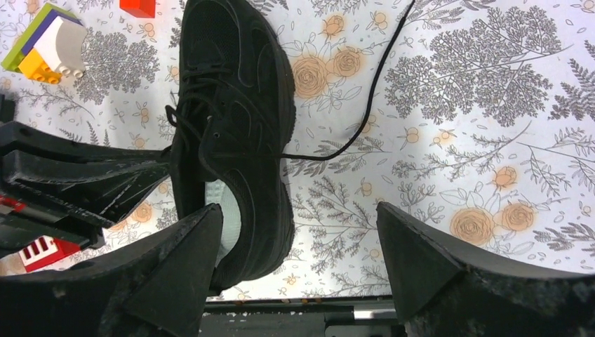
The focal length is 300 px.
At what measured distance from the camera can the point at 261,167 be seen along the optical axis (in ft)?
0.857

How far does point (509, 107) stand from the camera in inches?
10.97

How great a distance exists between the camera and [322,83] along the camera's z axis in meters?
0.311

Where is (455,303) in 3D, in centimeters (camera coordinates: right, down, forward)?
(3.9, 3.3, 7.5)

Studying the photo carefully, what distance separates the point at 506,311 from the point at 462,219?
0.879 feet

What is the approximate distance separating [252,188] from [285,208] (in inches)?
2.42

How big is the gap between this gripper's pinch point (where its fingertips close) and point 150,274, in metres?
0.080

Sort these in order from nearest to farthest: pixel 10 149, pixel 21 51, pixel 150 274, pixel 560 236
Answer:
pixel 150 274, pixel 10 149, pixel 560 236, pixel 21 51

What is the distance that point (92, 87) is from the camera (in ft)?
1.197

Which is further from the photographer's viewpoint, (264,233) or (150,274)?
(264,233)

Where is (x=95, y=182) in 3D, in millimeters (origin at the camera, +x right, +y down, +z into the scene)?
(-162, 9, 238)

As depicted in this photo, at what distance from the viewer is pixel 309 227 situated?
32.6 centimetres

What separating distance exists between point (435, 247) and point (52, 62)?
0.427 meters

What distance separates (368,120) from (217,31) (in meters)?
0.162

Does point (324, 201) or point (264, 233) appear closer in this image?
point (264, 233)

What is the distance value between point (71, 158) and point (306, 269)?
0.238m

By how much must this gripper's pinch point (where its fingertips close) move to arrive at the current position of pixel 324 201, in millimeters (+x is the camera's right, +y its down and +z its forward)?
(26, 13, 171)

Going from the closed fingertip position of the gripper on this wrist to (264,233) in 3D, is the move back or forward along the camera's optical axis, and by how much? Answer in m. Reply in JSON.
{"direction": "forward", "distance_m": 0.112}

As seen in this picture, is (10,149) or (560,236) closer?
(10,149)

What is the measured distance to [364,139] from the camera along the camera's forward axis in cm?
30.7

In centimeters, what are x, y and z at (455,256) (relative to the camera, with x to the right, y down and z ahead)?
(4.2, 2.3, 8.1)

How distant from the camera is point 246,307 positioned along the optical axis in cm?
35.0

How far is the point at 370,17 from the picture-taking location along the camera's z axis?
0.296 m

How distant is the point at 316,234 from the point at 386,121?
0.139 metres

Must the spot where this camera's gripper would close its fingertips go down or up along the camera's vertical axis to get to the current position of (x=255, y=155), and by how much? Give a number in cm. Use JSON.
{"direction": "up", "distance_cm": 3.2}

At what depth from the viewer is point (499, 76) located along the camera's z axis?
27.8 cm

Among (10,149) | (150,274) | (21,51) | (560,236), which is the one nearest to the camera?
(150,274)
